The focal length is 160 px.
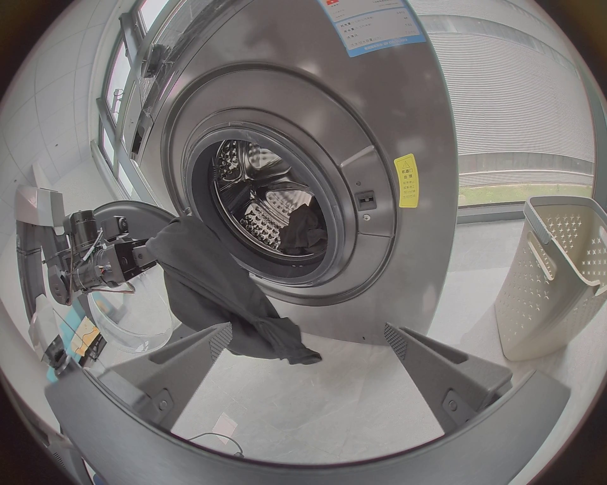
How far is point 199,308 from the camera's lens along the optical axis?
17.8 centimetres

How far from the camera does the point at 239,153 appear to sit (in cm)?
50.0

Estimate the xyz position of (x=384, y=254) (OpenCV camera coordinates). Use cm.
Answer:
(10.7, 1.5, 20.6)

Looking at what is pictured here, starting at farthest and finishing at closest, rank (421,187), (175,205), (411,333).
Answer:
(175,205) → (421,187) → (411,333)

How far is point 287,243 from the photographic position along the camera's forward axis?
40.9cm

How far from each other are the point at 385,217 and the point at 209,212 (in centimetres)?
34.9

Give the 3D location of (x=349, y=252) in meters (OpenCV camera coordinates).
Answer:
(0.065, 0.014, 0.232)

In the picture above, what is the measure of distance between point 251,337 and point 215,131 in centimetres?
28.9

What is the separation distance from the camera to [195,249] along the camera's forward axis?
0.188 meters

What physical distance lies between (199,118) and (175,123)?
0.060m

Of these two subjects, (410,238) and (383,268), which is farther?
(383,268)

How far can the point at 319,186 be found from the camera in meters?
0.183

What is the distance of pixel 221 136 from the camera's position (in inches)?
6.99

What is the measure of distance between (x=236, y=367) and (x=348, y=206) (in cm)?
70.8

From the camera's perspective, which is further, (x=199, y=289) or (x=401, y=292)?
(x=401, y=292)

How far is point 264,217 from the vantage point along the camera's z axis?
0.617m

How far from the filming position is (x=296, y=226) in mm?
390

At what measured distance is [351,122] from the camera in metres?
0.124

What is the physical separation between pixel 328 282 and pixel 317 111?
0.861ft

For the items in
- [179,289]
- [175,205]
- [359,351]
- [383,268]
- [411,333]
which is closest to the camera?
[411,333]

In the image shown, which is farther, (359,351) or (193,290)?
(359,351)

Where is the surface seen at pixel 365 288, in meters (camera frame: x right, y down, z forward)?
(0.105, 0.078, 0.265)

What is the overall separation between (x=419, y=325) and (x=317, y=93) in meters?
0.419
